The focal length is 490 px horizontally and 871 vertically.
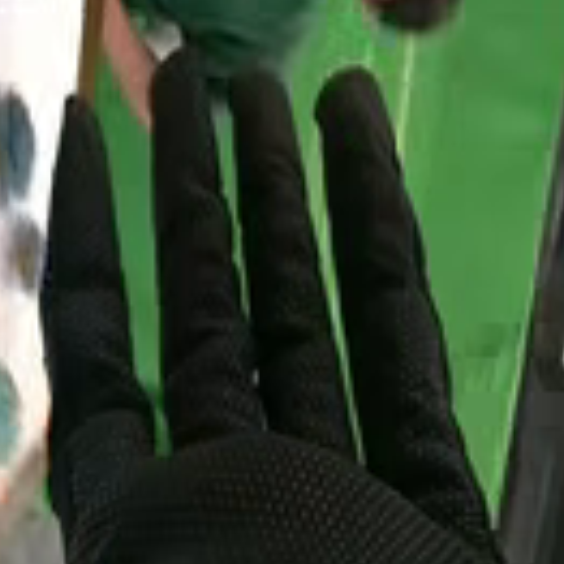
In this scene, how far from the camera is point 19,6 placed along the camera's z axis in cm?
32.6

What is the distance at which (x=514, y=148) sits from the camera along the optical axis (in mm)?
1387

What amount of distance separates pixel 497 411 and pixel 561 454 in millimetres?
946

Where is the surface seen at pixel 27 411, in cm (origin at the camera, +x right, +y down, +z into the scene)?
(-21.8, 6.2, 41.3)

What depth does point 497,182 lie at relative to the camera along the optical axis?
139.2cm

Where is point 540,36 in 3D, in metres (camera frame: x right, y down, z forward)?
(0.725, -0.389, 1.363)

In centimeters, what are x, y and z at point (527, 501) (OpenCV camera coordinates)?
(106.6, 53.3, 219.7)

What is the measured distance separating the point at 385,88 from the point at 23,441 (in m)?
1.140

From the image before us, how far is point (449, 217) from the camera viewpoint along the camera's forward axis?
4.586 ft

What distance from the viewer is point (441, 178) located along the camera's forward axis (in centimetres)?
139.2

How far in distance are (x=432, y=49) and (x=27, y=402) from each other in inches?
48.31

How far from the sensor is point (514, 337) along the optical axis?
1.341m

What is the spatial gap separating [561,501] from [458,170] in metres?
1.118

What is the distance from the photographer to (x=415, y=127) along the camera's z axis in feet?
4.532

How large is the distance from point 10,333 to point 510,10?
1.378 m

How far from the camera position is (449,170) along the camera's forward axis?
1391 mm

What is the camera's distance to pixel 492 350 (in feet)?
4.410
